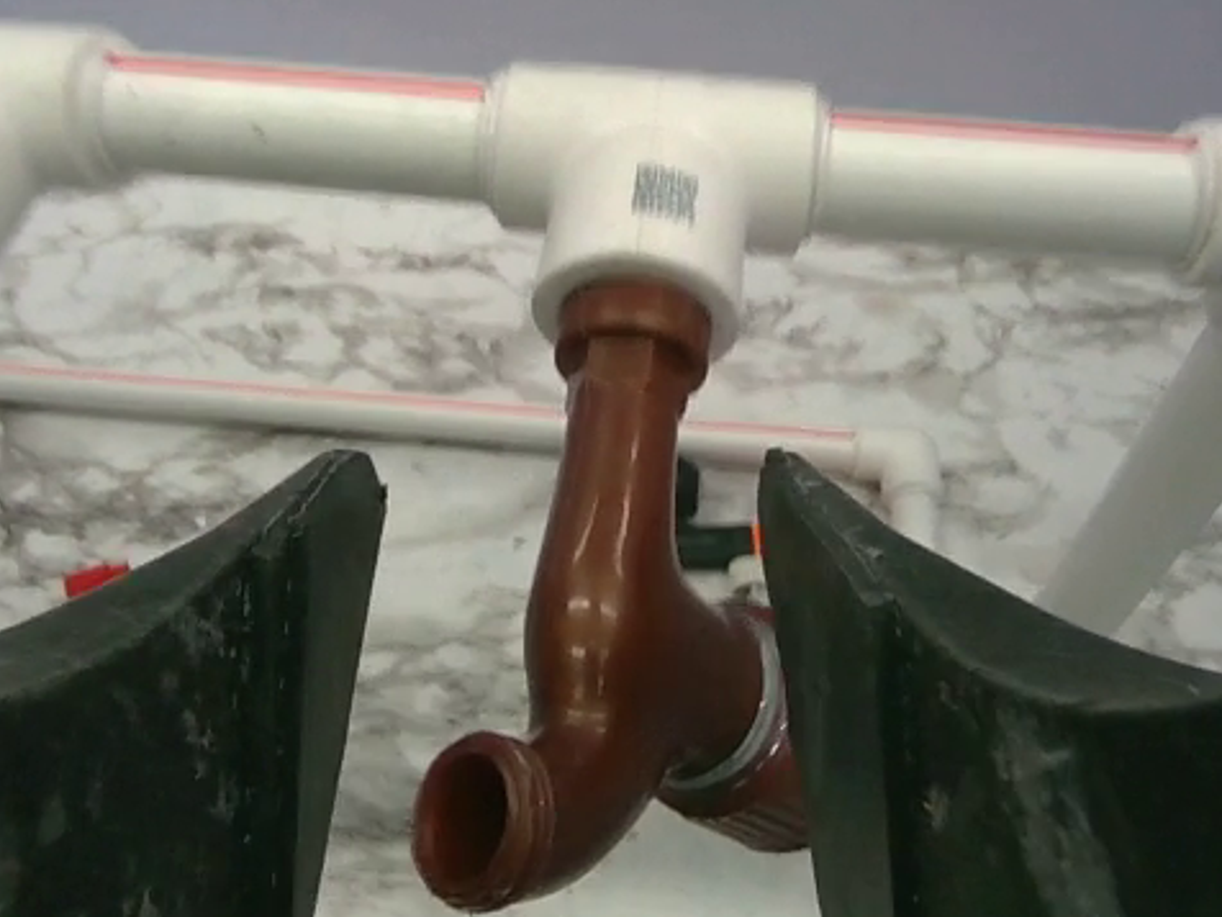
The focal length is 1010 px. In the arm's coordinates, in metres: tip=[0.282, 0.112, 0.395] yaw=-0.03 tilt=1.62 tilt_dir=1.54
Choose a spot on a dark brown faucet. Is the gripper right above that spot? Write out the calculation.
Dark brown faucet: pixel (655, 687)
Where the gripper would land: (565, 501)
Error right in the image ≈ 0.013 m
Error up in the image ≈ -0.027 m
Image right, in the arm's axes = (cos(yaw), sin(yaw)) = (cos(-0.03), sin(-0.03)) = (1.000, -0.030)
Image up, in the arm's axes = (-sin(yaw), cos(yaw)) = (0.030, 1.000)
Move = error right * image right + error up * image up = 0.013 * (1.000, -0.030) + (-0.027) * (0.030, 1.000) = (0.012, -0.027) m
Target = tip + move = (0.282, 0.112) + (0.012, -0.027) = (0.294, 0.085) m
Length of the move = sqrt(0.012^2 + (-0.027)^2) = 0.030 m
Lined up (within 0.02 m)? 0.030 >= 0.02, so no
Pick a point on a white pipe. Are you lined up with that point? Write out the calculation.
White pipe: pixel (1220, 414)
Where the gripper would land: (565, 501)
Error right in the image ≈ 0.146 m
Error up in the image ≈ 0.056 m
Image right, in the arm's axes = (cos(yaw), sin(yaw)) = (cos(-0.03), sin(-0.03)) = (1.000, -0.030)
Image up, in the arm's axes = (-sin(yaw), cos(yaw)) = (0.030, 1.000)
Move = error right * image right + error up * image up = 0.146 * (1.000, -0.030) + 0.056 * (0.030, 1.000) = (0.148, 0.052) m
Target = tip + move = (0.282, 0.112) + (0.148, 0.052) = (0.430, 0.164) m
Length of the move = sqrt(0.148^2 + 0.052^2) = 0.157 m
Lined up (within 0.02 m)? 0.157 >= 0.02, so no
